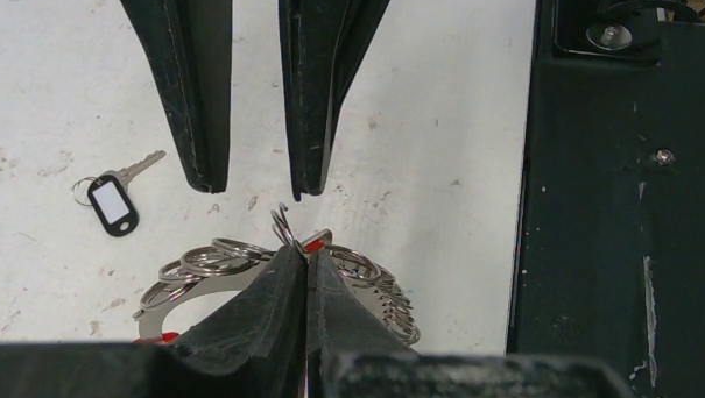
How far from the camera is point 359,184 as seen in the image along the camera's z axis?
31.6cm

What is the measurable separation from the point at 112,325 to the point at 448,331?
0.597 feet

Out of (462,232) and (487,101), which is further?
(487,101)

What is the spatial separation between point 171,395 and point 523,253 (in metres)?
0.270

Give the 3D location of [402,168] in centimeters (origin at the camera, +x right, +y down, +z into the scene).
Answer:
(3.1, -1.9, 32.2)

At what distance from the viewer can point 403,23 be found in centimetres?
39.9

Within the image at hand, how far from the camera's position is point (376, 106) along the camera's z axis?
351 mm

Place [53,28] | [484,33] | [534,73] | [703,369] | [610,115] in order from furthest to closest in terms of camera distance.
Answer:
[53,28]
[484,33]
[534,73]
[610,115]
[703,369]

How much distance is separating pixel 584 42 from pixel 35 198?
15.48 inches

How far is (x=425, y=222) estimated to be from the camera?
0.980ft

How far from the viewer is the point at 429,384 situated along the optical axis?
0.104 feet

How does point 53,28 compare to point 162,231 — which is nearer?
point 162,231

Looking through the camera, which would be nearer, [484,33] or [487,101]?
[487,101]

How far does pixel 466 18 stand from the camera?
1.311 feet

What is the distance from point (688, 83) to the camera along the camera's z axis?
34.8cm

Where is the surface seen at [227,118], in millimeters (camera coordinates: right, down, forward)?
(-37, -24, 148)

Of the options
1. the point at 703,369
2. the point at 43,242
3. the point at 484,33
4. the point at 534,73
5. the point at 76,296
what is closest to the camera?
the point at 703,369

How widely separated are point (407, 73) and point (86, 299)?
10.15 inches

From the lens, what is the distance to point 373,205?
307 millimetres

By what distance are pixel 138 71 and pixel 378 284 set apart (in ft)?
0.994

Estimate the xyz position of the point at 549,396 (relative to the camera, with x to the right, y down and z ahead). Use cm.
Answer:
(1.2, 1.2, 3.2)

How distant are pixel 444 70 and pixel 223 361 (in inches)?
13.09

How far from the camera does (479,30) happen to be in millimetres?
391
